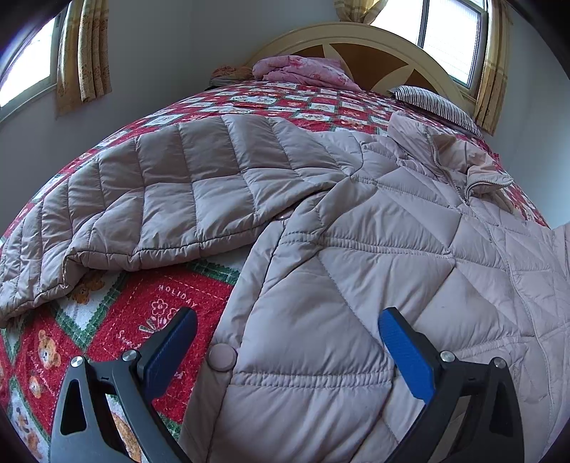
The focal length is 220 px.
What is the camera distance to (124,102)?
0.889 metres

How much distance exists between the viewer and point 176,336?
0.266ft

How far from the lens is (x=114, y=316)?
112 millimetres

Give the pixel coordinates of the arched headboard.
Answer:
(374, 46)

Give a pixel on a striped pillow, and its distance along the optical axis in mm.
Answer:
(434, 103), 875 mm

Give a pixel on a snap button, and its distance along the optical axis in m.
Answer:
[222,357], 0.093 m

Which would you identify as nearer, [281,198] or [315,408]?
[315,408]

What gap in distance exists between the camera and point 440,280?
0.396 ft

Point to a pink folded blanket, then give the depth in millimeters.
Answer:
(302,71), 903 millimeters

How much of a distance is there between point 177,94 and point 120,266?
1911 mm

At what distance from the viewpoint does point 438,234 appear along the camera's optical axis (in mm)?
158

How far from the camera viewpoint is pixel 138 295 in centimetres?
12.7

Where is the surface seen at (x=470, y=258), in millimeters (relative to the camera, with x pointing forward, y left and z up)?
(139, -159, -13)

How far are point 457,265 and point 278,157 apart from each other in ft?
0.602

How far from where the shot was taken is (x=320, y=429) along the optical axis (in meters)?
0.064

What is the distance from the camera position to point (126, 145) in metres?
0.163

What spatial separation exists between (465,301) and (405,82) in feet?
5.610

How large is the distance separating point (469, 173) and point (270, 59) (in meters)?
1.182

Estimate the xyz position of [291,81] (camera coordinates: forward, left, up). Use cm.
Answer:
(94.1, -2.8, 87.1)

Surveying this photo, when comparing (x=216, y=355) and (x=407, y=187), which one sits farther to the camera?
(x=407, y=187)

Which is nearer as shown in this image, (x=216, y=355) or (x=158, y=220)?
(x=216, y=355)
